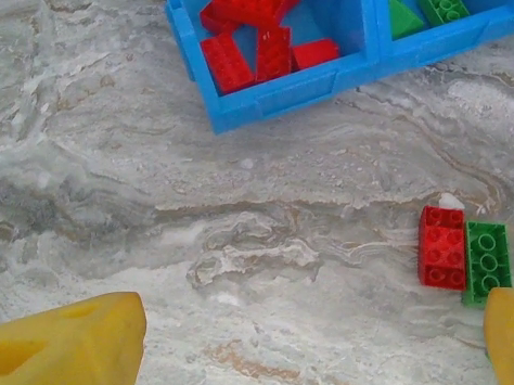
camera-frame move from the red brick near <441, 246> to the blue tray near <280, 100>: 0.13 m left, 0.12 m up and 0.03 m forward
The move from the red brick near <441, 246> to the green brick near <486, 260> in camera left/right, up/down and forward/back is 0.03 m right, 0.01 m down and 0.00 m back.
